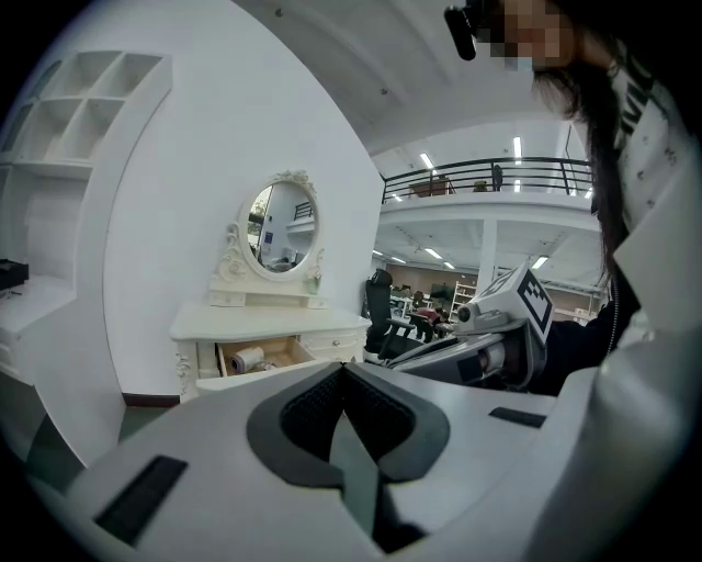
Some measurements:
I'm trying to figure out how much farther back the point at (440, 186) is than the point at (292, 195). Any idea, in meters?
It's 1.87 meters deeper.
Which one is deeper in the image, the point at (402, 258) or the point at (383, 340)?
That's the point at (402, 258).
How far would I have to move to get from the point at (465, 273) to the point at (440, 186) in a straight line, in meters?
I get 3.21 meters.
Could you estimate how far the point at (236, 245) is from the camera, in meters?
I'd estimate 0.76 meters.
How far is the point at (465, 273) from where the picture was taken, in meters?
Maybe 4.73 meters.
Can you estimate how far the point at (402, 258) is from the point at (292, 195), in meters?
Roughly 4.94 meters in a straight line.
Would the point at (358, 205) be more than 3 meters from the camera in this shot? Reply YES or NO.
NO
